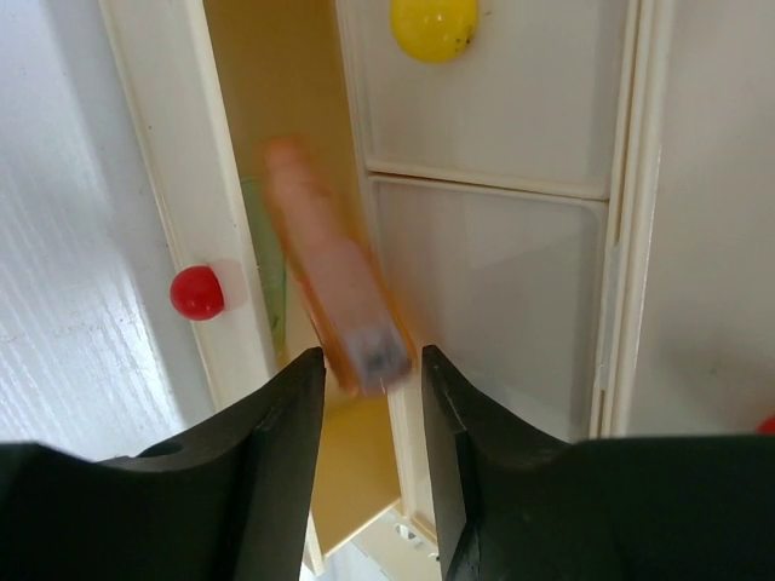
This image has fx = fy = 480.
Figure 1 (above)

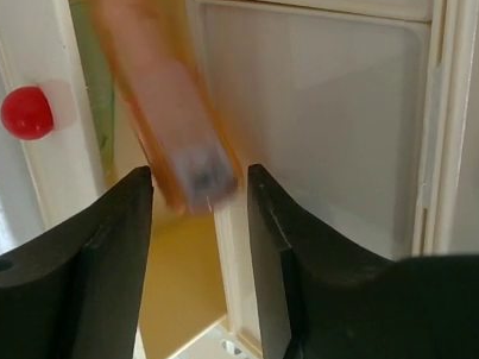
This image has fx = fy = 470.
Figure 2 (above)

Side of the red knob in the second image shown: left.
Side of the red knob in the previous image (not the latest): left.
